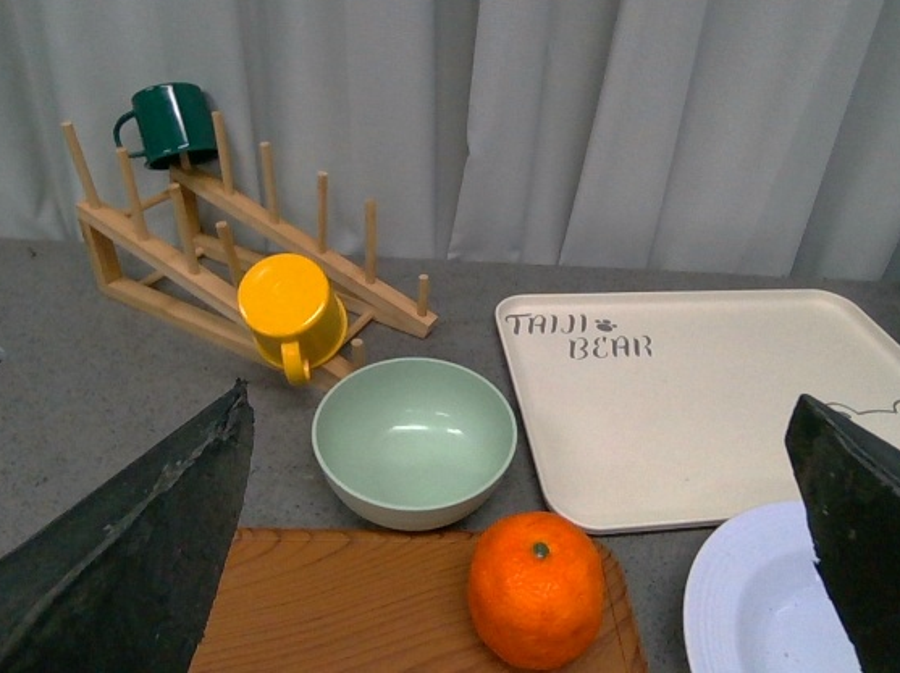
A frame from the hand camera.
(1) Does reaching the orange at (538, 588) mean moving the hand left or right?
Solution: Right
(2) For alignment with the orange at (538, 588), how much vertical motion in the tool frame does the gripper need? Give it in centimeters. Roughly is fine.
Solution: 21 cm down
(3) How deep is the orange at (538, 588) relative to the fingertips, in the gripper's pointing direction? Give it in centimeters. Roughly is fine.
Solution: 12 cm
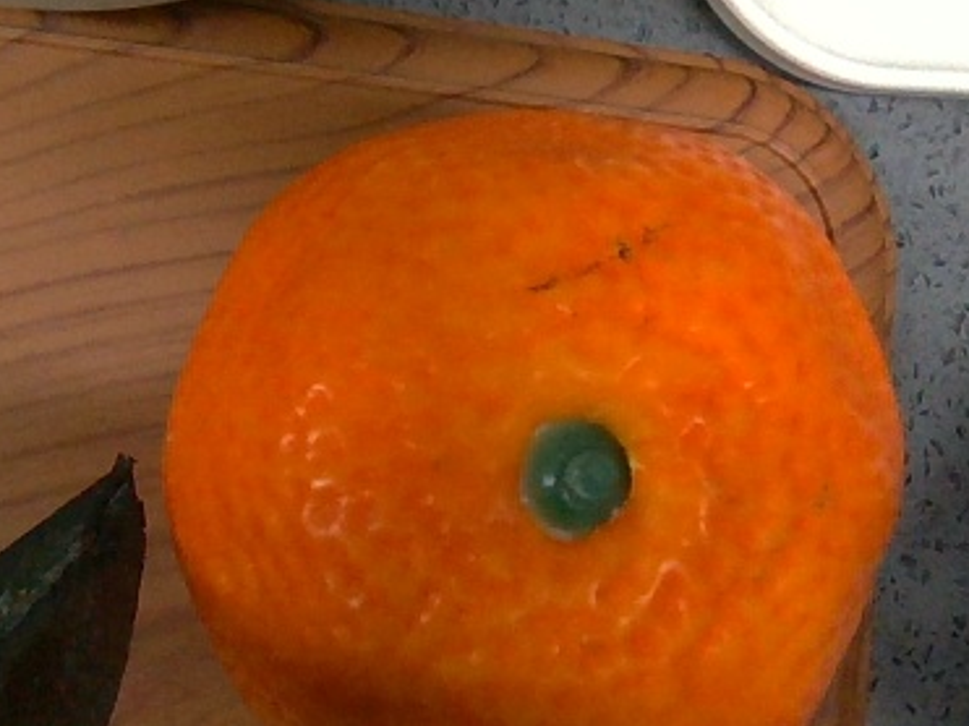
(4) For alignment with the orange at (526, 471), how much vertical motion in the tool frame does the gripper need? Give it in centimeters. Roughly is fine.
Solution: 2 cm up
